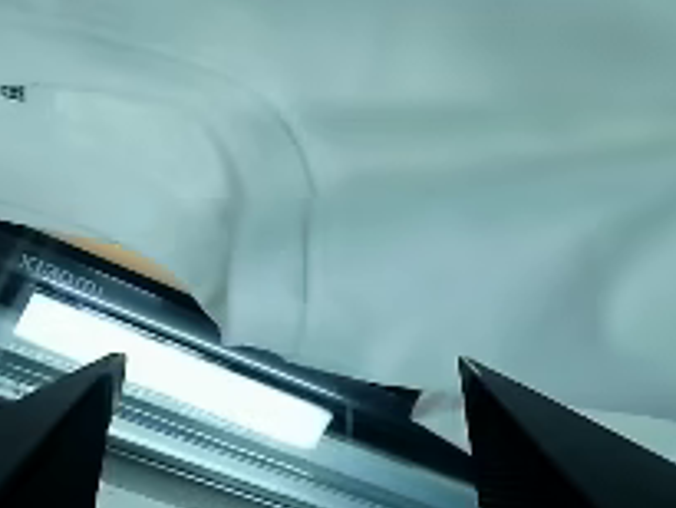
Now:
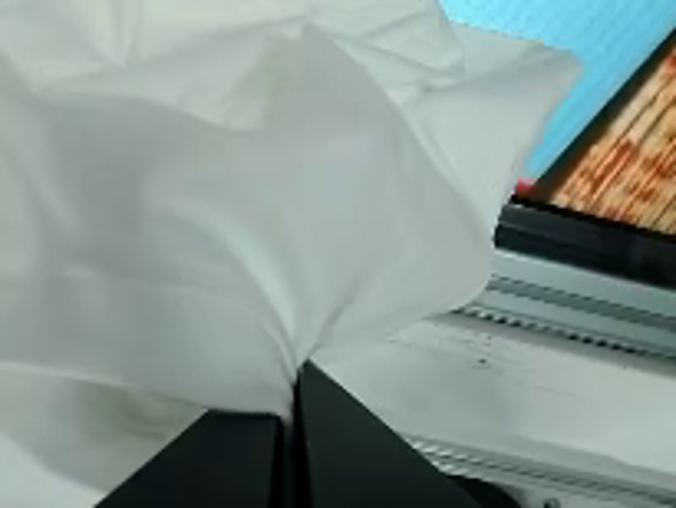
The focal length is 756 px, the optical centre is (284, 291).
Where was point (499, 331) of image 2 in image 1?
out of view
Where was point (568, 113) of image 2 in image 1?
out of view
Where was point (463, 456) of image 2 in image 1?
out of view
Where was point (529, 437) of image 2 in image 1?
out of view
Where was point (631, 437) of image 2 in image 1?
out of view
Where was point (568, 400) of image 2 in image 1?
out of view
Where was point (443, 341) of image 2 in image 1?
out of view
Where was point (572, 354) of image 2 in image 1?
out of view
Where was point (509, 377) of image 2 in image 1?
out of view
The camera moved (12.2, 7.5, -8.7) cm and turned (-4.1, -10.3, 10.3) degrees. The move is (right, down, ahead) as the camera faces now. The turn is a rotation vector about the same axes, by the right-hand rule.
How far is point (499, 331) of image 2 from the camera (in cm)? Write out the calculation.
Same point in image 1: out of view, so can't triangulate
Depth ≈ 38.9 cm
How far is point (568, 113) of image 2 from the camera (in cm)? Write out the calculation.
Same point in image 1: out of view, so can't triangulate
Depth ≈ 32.9 cm
